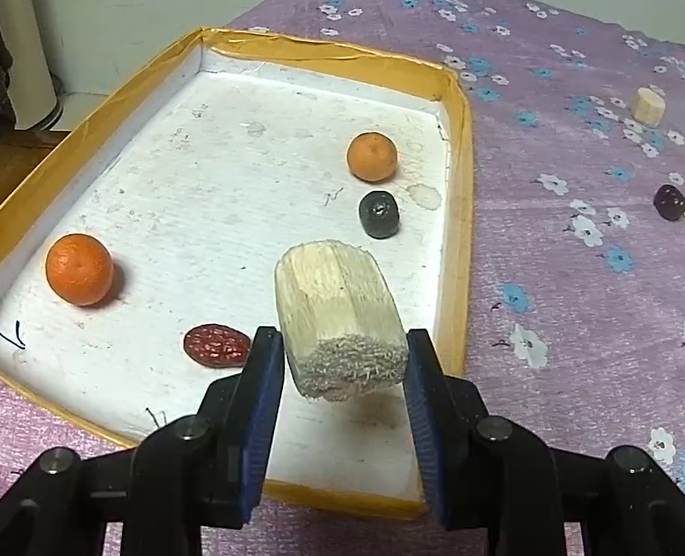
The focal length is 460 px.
The distance from the camera to the yellow-rimmed white tray @ (332, 48) comes out to 32.9cm.
The distance separating the dark plum @ (379, 214) and the yellow-rimmed white tray @ (332, 48) is roughly 17.0cm.
The z-distance from the camera to the dark plum @ (379, 214) is 24.4cm.
Out of the red date @ (216, 346) and pixel (252, 122), the one further from the camera is pixel (252, 122).
The range from the camera to pixel (615, 109) is 38.8cm.
The camera sees pixel (532, 423) at a depth of 18.9cm.
The estimated distance from the pale sugarcane chunk @ (337, 318) to pixel (252, 122) is 25.3cm.
A string stretched from the red date @ (216, 346) to pixel (532, 423) would measure 14.2cm.
